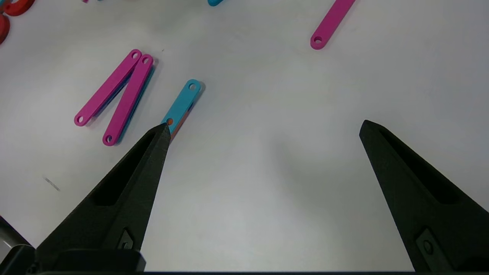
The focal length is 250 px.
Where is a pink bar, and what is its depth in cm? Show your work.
Location: (145, 63)
Edge pixels: (107, 145), (149, 55)
Span in pixels = √((149 − 107)² + (145 − 55)²) = 99 px
True span ≈ 12.9 cm
Depth = focal length × true span / span in pixels = 250 × 12.9 / 99 = 32.6 cm
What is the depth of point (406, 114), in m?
0.254
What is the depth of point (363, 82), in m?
0.271
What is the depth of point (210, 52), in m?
0.321
